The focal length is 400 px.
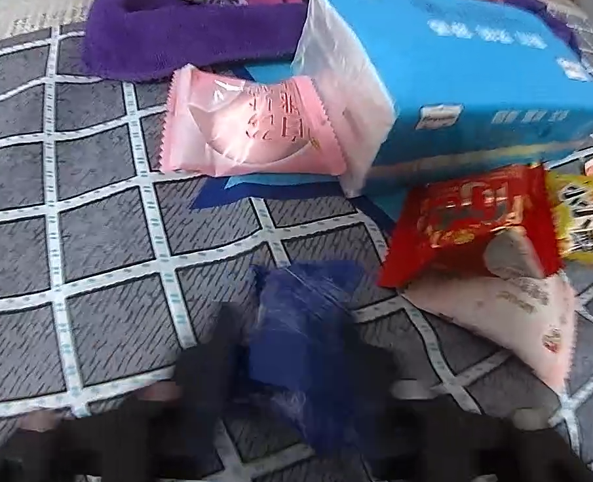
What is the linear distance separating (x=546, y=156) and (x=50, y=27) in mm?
302

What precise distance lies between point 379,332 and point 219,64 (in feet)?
0.491

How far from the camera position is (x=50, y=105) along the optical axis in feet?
0.538

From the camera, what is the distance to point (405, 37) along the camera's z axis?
0.452 feet

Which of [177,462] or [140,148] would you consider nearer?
[177,462]

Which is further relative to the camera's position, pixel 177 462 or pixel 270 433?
pixel 270 433

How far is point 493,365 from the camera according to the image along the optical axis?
0.139 metres

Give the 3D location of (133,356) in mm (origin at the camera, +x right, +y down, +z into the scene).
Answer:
(-53, 39, 123)

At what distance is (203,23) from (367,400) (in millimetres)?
168

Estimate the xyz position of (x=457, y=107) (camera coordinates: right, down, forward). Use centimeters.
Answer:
(5.7, -4.6, 12.9)

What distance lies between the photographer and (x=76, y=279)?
0.131 metres

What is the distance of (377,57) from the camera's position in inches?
5.13

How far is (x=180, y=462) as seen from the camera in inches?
2.64

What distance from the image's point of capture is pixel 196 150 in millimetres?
146

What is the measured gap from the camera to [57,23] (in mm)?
205

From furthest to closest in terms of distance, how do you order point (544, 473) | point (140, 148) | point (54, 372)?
point (140, 148) > point (54, 372) > point (544, 473)

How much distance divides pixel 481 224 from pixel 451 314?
3.7 cm

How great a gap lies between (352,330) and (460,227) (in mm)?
55

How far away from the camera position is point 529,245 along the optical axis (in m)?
0.116

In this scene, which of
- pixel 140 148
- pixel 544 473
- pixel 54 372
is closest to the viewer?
pixel 544 473

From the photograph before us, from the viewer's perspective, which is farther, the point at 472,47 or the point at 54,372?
the point at 472,47

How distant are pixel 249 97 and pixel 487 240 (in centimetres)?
10.5

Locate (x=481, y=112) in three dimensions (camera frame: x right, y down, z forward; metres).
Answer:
(0.069, -0.047, 0.134)
